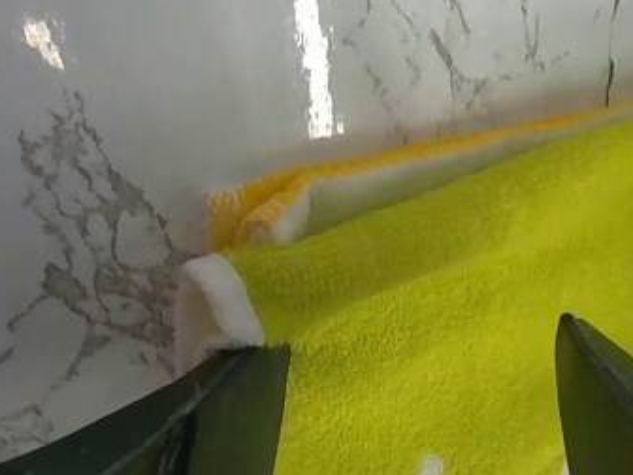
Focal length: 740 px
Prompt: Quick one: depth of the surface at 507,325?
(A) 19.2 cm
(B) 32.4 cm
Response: A

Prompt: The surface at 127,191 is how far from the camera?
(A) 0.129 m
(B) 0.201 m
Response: A

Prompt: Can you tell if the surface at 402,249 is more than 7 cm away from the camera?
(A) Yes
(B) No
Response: A

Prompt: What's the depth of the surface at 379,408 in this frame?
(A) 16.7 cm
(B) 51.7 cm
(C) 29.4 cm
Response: A

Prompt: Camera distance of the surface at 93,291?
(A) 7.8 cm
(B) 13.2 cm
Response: B

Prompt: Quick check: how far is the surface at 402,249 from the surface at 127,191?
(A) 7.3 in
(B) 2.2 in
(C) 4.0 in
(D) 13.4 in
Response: B

